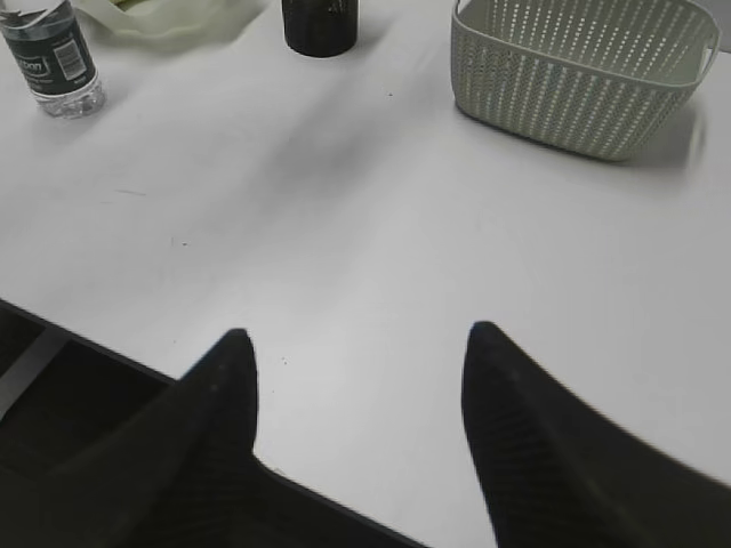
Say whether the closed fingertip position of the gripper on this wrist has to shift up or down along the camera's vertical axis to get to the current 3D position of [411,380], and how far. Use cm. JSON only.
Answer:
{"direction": "down", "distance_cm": 5.6}

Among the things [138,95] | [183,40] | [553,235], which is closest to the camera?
[553,235]

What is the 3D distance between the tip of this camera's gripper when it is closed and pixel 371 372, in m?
0.243

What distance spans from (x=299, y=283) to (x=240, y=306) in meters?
0.044

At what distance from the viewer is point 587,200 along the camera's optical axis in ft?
1.502

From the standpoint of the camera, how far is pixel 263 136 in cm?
50.3

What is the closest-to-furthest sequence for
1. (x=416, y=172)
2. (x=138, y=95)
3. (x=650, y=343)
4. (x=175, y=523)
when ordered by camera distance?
(x=175, y=523) < (x=650, y=343) < (x=416, y=172) < (x=138, y=95)

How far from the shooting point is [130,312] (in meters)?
0.387

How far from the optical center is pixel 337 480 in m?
0.319

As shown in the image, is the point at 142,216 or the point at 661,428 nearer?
the point at 661,428

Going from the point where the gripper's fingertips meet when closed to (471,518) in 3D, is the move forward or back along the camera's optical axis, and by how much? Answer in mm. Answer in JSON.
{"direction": "forward", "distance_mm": 186}

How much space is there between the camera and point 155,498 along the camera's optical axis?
0.212 ft

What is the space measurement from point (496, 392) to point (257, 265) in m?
0.331

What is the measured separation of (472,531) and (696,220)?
302mm

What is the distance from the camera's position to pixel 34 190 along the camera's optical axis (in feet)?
1.497

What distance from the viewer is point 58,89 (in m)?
0.485

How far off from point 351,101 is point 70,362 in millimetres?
858

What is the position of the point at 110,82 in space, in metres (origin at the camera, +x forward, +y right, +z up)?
(0.547, -0.249, 0.165)

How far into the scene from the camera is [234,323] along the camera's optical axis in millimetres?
381

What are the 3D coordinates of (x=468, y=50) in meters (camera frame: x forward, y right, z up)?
(0.463, 0.083, 0.166)

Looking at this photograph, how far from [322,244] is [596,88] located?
0.783 ft

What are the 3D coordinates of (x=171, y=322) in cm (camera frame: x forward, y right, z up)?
(38.2, -13.3, -4.7)

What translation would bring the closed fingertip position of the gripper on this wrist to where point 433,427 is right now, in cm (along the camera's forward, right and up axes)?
(21.7, 4.1, -8.0)

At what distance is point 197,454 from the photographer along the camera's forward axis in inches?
3.20

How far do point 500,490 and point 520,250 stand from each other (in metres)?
0.340

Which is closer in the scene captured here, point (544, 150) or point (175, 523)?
point (175, 523)

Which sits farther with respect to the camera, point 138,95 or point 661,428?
point 138,95
